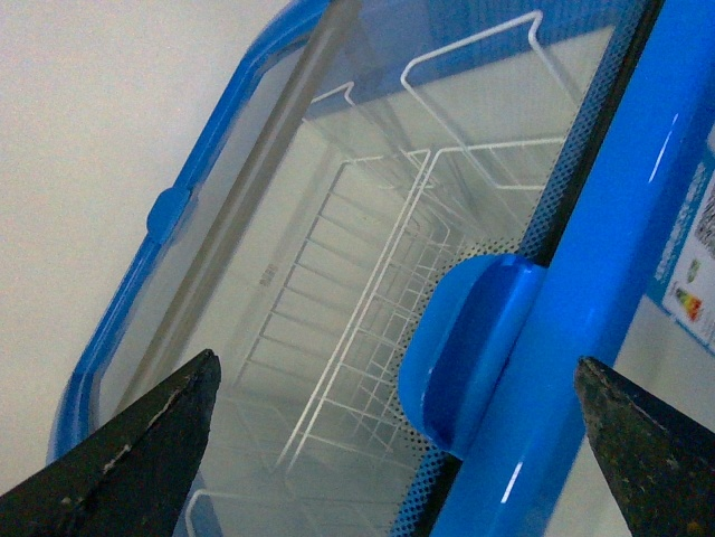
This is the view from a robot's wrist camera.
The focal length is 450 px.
Q1. Project the fingertip-to-blue lid handle located at x=469, y=347 vector onto the approach axis: how long is it in millimeters?
A1. 51

Q2. Determine the left-right offset of the blue lid handle located at x=469, y=347 from the fingertips. (Unit: millimeters) Use signs: + is right.
A2. +33

